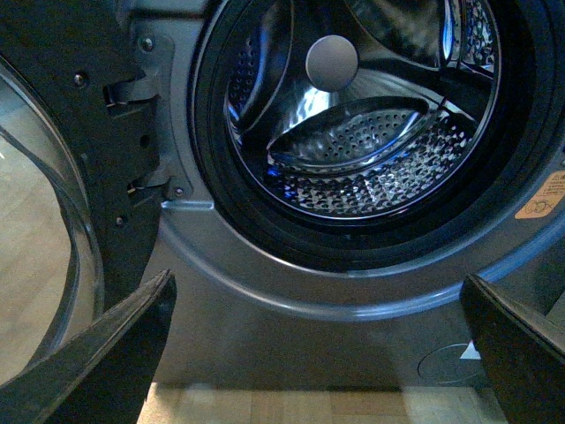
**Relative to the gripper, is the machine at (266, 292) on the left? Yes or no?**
yes

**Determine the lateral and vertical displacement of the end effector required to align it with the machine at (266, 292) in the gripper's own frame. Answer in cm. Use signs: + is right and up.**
[-3.1, -24.9]

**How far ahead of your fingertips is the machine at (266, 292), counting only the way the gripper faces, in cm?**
27.1

